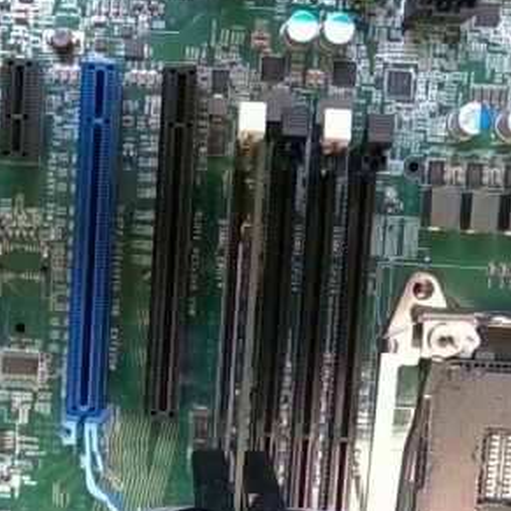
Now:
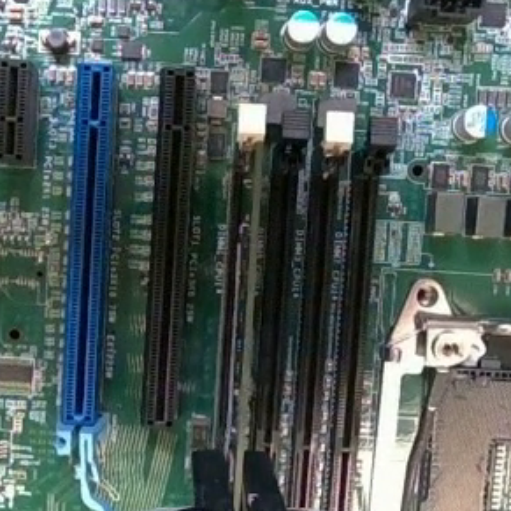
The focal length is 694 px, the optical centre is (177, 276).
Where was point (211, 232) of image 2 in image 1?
[212, 227]
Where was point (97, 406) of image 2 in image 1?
[101, 397]
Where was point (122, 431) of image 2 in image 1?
[125, 421]
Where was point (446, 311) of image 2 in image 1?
[442, 304]
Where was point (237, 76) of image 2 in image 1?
[238, 75]
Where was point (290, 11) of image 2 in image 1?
[289, 11]
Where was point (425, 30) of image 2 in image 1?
[421, 30]
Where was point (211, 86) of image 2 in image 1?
[212, 85]
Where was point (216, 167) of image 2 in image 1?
[217, 164]
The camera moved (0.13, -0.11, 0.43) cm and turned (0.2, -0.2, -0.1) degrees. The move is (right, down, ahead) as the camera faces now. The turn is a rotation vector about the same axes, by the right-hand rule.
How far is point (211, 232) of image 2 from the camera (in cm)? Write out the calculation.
Match in image 1: (212, 227)
Lens distortion: small
Without the rotation = (212, 227) rotated by (-0.2, 0.2, 0.1) degrees = (215, 229)
Shift in x = 215 - 211 = 4 px, too small to triangulate
Estimated depth: about 18.0 cm
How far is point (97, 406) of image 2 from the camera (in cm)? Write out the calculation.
Match in image 1: (101, 397)
Lens distortion: small
Without the rotation = (101, 397) rotated by (-0.2, 0.2, 0.1) degrees = (103, 399)
Shift in y = 399 - 406 = -7 px, too small to triangulate
Estimated depth: about 17.8 cm
